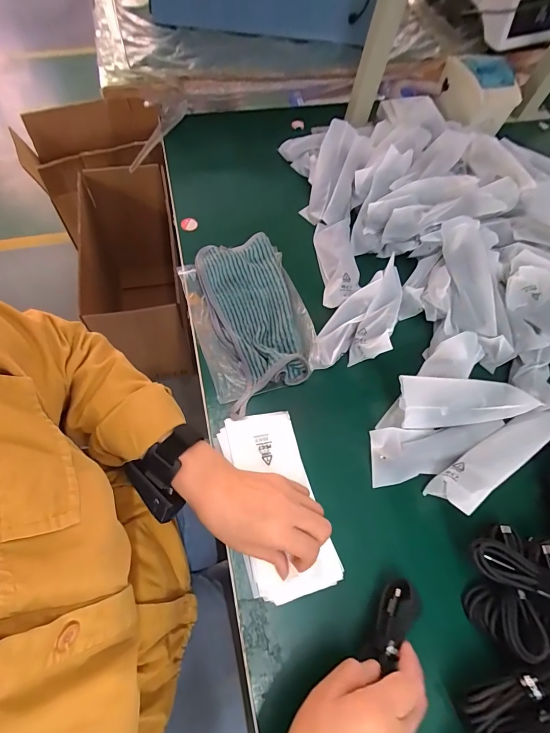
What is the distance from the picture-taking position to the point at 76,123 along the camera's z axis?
115.7cm

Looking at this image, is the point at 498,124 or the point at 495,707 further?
the point at 498,124

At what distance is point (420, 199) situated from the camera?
0.50 metres

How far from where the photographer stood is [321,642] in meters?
0.32

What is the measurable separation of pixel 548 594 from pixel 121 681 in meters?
0.35

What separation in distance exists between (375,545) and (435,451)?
0.401ft

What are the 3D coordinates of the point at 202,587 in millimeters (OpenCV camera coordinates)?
(-102, 297, 433)

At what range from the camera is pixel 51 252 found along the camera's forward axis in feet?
5.42

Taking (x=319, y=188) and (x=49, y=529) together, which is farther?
(x=319, y=188)

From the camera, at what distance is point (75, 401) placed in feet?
0.97

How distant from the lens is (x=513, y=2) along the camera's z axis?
60.5cm

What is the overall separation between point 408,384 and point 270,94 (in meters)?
0.55

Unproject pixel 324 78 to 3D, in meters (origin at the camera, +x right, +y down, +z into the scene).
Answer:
(0.071, -0.471, 0.622)

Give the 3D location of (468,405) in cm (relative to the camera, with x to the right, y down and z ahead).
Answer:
(20.7, 4.8, 40.9)

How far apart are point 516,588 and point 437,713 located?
13.7 cm

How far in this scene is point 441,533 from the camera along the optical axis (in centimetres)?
38.3

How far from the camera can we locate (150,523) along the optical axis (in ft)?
1.14

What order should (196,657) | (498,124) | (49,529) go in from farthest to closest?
(498,124)
(196,657)
(49,529)

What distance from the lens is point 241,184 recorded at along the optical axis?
58.5cm

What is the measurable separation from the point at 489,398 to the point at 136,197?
114.9 cm

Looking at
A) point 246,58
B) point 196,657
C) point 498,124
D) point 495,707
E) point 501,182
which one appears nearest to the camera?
point 495,707

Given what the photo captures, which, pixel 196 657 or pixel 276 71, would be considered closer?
pixel 196 657

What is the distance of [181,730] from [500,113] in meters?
0.96
